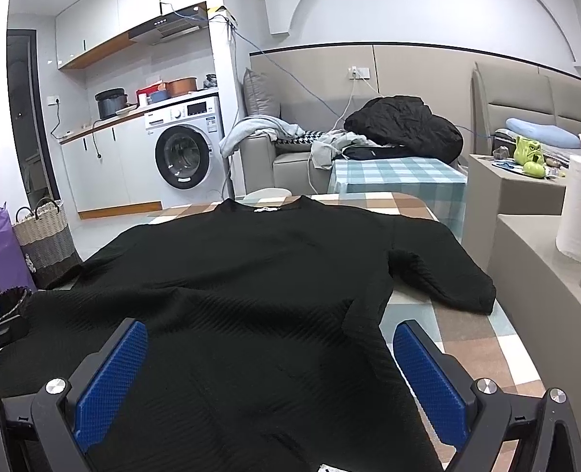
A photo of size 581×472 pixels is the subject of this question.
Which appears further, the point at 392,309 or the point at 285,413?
the point at 392,309

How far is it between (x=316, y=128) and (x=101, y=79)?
9.466 feet

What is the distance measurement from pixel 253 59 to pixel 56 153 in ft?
8.680

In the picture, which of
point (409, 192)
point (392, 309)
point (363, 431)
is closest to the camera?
point (363, 431)

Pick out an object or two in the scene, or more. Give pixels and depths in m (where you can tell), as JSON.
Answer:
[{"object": "checked table", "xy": [416, 203], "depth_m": 0.637}, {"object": "low grey counter", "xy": [547, 285]}]

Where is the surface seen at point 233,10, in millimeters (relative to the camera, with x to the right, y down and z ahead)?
(-449, -1957, 1970)

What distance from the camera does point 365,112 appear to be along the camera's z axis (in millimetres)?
2146

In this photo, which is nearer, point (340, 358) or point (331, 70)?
point (340, 358)

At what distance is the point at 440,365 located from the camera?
0.084m

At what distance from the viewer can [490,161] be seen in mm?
823

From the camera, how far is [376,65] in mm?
2524

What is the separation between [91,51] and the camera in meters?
2.392

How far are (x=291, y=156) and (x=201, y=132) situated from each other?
0.764 metres

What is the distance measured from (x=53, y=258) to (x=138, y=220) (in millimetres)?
1212

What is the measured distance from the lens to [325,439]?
17.3 centimetres

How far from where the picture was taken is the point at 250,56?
8.534 feet

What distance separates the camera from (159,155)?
2376mm

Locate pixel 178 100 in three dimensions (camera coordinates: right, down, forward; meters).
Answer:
(-0.946, -1.177, 2.213)
